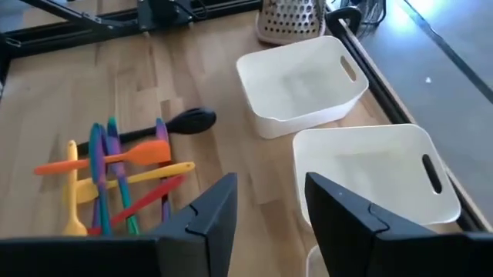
To be in the horizontal centre of the wrist-camera image, the slim utensil at [170, 185] would need to be nudged to the right.
Increasing the gripper's distance from the orange spatula at [149, 153] requires a lateral move to the right.
best vertical move in the frame to get away from the slim utensil at [170, 185]: up
